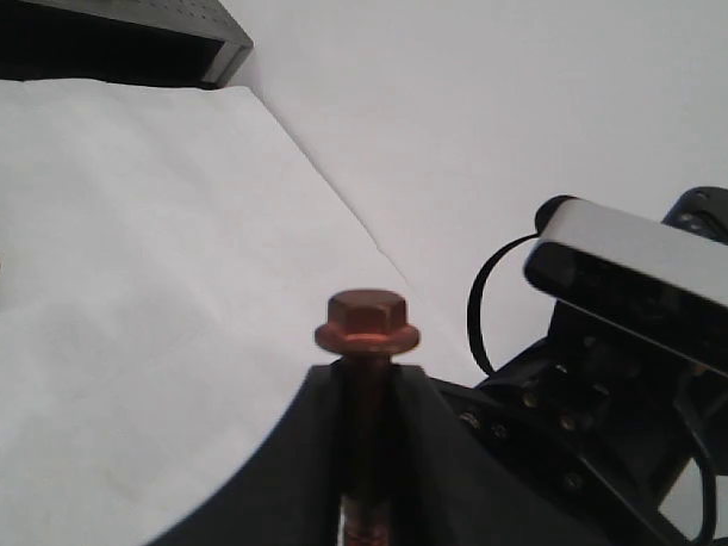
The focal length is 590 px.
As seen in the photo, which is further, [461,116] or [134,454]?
[461,116]

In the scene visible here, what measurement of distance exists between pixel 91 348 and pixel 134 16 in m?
0.411

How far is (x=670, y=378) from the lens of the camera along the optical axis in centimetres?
18.5

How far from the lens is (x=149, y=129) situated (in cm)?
62.8

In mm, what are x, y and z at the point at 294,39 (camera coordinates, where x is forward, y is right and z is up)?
(813, -97, 326)

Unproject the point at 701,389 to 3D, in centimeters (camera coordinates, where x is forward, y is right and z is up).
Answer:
(19.2, 10.8, -3.7)

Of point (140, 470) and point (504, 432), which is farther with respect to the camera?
point (140, 470)

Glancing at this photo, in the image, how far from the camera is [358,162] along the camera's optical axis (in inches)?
32.34

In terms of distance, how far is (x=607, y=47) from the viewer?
0.647 metres

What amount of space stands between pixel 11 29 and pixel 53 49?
55 millimetres

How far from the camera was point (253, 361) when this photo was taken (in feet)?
1.711

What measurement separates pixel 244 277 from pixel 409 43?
1.243 ft

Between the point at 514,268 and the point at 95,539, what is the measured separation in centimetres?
56.5

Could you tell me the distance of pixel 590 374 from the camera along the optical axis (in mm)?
193

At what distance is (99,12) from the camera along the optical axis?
0.600 m

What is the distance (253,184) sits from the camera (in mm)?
706

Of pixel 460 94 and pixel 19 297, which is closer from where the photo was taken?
pixel 19 297

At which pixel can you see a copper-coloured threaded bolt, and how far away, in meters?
[367, 326], 0.108 meters
